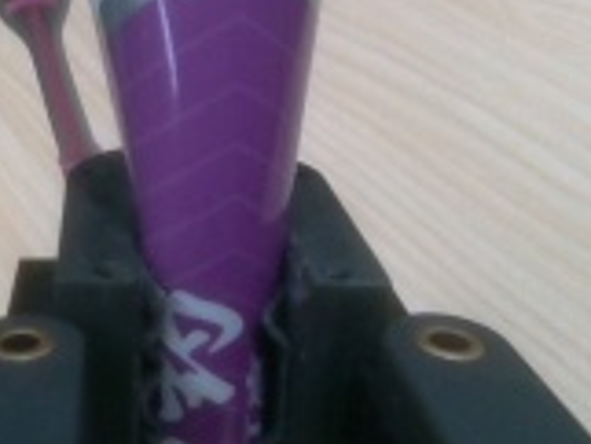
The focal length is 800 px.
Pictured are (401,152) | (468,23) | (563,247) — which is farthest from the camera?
(468,23)

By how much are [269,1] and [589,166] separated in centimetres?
26.2

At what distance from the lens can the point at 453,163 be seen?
0.315 metres

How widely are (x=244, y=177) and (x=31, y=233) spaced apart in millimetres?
243

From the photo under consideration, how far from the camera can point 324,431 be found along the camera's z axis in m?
0.080

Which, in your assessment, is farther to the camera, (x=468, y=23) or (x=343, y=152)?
(x=468, y=23)

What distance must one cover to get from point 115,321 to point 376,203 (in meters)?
0.235

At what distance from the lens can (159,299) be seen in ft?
0.253

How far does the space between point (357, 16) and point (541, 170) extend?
0.382 feet

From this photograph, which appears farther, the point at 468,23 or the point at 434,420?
the point at 468,23

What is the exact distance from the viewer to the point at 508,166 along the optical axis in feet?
1.025

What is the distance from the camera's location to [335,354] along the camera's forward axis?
0.252 ft

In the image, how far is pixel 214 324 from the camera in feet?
0.254

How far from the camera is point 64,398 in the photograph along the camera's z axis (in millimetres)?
60

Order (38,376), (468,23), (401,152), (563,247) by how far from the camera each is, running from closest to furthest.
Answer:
1. (38,376)
2. (563,247)
3. (401,152)
4. (468,23)

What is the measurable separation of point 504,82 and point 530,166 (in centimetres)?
4.8

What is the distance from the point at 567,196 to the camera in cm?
30.3

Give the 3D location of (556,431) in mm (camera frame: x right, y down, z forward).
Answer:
(18, 15, 65)

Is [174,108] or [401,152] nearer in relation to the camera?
[174,108]

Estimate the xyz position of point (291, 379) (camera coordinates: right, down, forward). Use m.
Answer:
(-0.001, 0.015, 0.078)

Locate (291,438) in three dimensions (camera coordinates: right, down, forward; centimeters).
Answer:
(-0.1, 2.1, 8.0)

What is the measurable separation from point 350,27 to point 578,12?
94mm

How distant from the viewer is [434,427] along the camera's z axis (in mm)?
64
